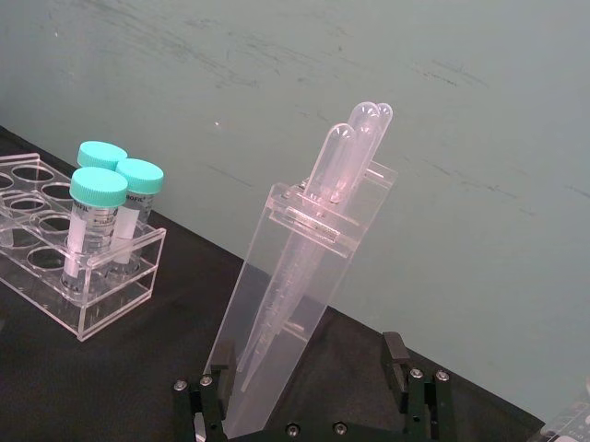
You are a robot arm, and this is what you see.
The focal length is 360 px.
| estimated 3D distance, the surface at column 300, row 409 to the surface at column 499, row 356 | 54.5cm |
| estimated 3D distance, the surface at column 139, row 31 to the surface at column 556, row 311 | 90.4cm |
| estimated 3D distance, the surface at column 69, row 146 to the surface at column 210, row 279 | 66.6cm |
